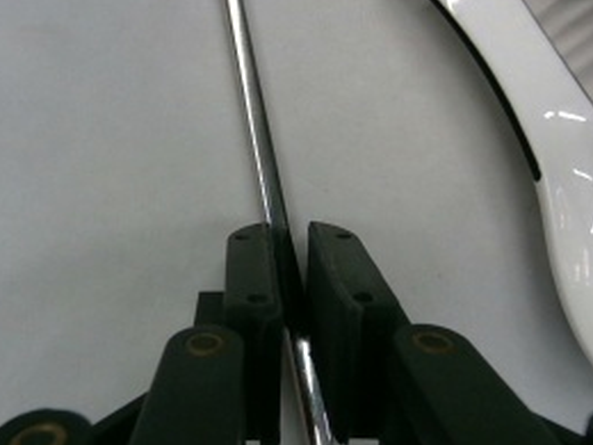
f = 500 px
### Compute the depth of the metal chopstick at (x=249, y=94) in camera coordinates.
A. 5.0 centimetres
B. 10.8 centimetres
B

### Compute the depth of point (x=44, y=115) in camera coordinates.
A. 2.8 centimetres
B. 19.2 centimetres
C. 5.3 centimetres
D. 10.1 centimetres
D

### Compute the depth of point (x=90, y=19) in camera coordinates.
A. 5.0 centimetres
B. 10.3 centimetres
B

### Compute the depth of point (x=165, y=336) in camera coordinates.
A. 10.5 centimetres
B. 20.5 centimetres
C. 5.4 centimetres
A

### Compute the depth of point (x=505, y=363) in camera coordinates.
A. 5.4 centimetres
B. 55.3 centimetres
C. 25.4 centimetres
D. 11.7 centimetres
D

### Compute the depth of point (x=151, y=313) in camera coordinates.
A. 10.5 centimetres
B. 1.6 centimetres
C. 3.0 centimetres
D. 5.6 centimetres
A

